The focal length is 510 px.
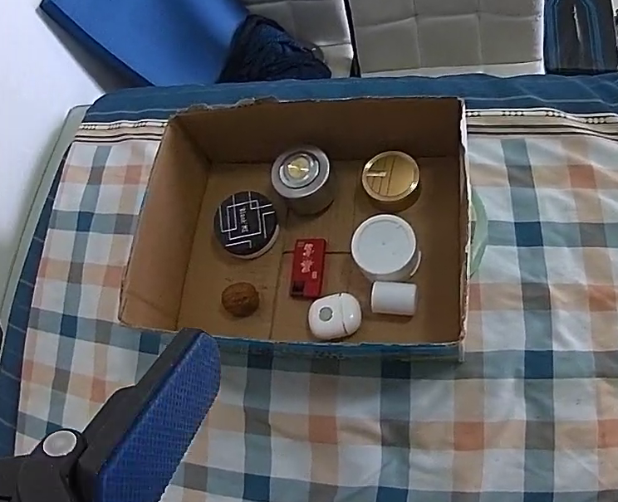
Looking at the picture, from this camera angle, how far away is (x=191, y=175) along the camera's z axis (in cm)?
61.5

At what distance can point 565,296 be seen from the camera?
477mm

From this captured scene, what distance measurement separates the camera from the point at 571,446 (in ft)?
1.378

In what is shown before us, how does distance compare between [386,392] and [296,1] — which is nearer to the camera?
[386,392]

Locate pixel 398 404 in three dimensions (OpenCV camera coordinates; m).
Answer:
(0.082, 0.153, 0.485)

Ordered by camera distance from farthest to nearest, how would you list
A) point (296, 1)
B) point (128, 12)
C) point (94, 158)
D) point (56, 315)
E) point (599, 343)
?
1. point (296, 1)
2. point (128, 12)
3. point (94, 158)
4. point (56, 315)
5. point (599, 343)

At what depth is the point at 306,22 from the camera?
107.4 cm

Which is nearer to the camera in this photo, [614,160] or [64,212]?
[614,160]

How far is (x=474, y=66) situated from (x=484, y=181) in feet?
1.813

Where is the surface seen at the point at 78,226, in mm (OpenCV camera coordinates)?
(-334, -26, 683)

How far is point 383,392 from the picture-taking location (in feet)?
1.620

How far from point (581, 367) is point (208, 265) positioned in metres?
0.424

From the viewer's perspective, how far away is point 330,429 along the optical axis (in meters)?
0.492

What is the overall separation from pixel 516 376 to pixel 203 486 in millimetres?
349

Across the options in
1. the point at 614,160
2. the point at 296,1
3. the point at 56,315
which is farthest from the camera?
the point at 296,1

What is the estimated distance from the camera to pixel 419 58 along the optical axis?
996mm

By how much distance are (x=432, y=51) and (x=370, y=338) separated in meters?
0.708

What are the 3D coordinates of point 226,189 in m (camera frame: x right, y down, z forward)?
(-0.105, -0.074, 0.636)

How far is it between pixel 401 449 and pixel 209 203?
365 millimetres

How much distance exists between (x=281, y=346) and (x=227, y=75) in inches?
29.92

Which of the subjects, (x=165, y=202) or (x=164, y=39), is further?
(x=164, y=39)

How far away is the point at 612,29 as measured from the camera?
4.137 feet

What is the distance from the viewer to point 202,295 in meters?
0.588
